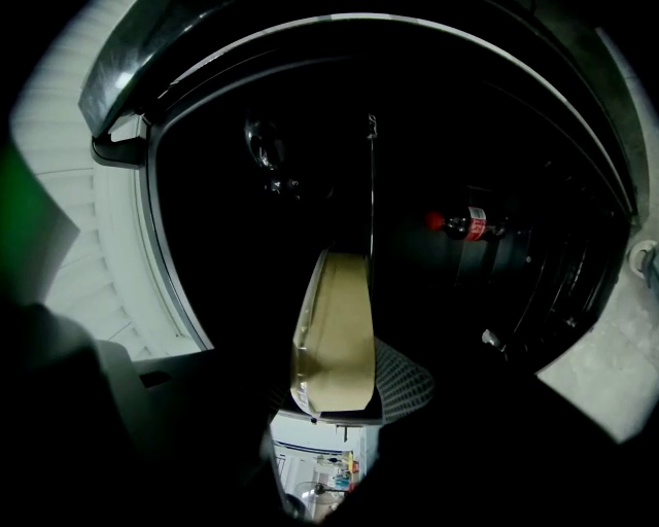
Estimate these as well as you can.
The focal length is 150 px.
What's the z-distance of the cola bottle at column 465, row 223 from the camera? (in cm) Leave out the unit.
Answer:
19.3
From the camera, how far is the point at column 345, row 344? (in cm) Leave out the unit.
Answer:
9.0
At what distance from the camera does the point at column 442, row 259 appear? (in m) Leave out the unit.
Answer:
0.345
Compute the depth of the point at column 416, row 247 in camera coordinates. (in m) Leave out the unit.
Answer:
0.342
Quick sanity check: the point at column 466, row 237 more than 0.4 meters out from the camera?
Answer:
No.
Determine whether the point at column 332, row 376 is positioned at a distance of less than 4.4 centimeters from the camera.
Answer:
No.
